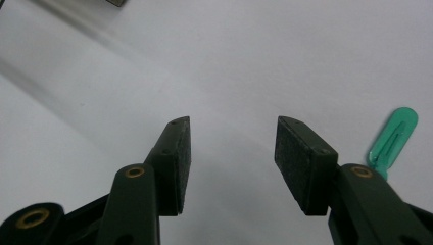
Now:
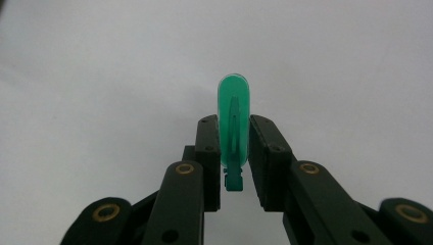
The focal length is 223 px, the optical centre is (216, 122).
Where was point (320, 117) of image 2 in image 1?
[426, 112]
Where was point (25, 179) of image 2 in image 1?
[123, 144]
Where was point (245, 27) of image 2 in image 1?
[350, 23]
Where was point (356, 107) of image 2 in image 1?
out of view
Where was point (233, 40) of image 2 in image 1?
[338, 34]
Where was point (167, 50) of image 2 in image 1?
[274, 39]
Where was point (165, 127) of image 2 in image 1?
[266, 107]
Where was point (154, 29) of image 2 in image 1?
[263, 20]
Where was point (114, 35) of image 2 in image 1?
[225, 22]
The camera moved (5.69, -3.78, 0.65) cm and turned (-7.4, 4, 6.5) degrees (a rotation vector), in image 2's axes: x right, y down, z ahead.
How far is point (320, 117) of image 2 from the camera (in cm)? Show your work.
Match in image 1: (426, 112)
Lens distortion: small
Without the rotation = (426, 112) rotated by (7.4, -4, -6.5) degrees = (398, 62)
Parallax in x = 398 - 320 = 78 px
Pixels from centre = 398 - 216 = 182 px
Depth = (focal length · move right - pixels from centre · move ahead) / parallax = (223 · 5.69 - 182 · 0.65) / 78 = (1268.87 - 118.3) / 78 = 1150.57 / 78 = 14.8 cm
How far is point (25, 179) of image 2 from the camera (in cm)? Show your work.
Match in image 1: (123, 144)
Lens distortion: small
Without the rotation = (123, 144) rotated by (7.4, -4, -6.5) degrees = (107, 127)
Parallax in x = 107 - 25 = 82 px
Pixels from centre = 107 - 216 = -109 px
Depth = (focal length · move right - pixels from centre · move ahead) / parallax = (223 · 5.69 - (-109) · 0.65) / 82 = (1268.87 - (-70.85)) / 82 = 1339.72 / 82 = 16.3 cm
